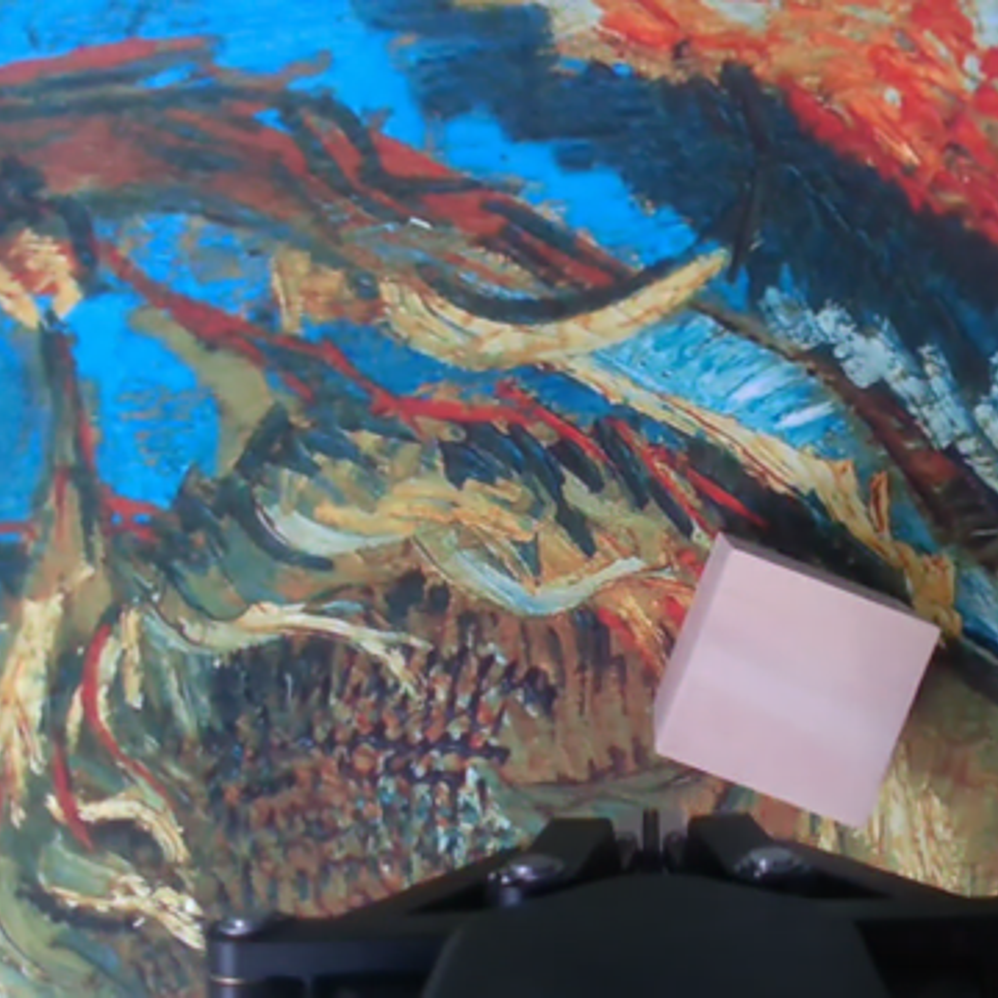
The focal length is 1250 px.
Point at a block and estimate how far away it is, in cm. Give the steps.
Pixel: (805, 650)
Opposite edges: (752, 787), (831, 577)
Size in pixels = √((831 - 752)² + (787 - 577)²) = 224 px
True size ≈ 5.9 cm
Depth = focal length × true size / size in pixels = 1250 × 5.9 / 224 = 32.9 cm
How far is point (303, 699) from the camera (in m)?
0.381
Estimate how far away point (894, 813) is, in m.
0.388
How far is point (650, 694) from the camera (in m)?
0.384
